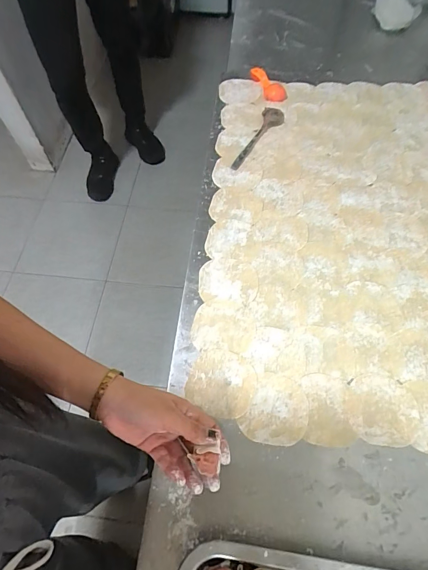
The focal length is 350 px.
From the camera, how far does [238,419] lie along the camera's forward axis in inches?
16.47

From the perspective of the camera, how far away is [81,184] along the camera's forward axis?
5.430 feet

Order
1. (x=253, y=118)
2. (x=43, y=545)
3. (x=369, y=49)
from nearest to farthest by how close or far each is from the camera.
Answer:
(x=43, y=545) < (x=253, y=118) < (x=369, y=49)

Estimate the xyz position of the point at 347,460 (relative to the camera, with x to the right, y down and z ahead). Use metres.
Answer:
(0.152, 0.200, 0.397)

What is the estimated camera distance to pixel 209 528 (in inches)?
14.64

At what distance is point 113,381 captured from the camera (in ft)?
1.17

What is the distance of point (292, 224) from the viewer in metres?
0.55

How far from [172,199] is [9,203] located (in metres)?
0.82

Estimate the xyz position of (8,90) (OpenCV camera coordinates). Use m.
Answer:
(-0.886, -0.841, 1.513)

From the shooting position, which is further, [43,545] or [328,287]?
[328,287]

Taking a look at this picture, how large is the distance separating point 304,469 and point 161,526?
6.52 inches

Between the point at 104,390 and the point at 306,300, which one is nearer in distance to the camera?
the point at 104,390

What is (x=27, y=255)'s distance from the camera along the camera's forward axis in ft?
5.21

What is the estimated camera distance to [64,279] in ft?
4.76

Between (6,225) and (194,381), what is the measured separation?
1656 mm

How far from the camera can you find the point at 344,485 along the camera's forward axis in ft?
1.27

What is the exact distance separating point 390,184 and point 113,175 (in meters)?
1.40

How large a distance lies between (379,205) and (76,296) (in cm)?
120.0

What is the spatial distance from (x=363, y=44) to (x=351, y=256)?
0.50 meters

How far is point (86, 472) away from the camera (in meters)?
0.53

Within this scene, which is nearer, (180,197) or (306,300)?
(306,300)

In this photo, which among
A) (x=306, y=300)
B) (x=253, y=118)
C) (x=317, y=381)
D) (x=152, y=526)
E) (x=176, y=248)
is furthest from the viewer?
(x=176, y=248)

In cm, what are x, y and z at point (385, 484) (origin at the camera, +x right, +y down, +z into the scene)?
(18.9, 22.0, 38.5)
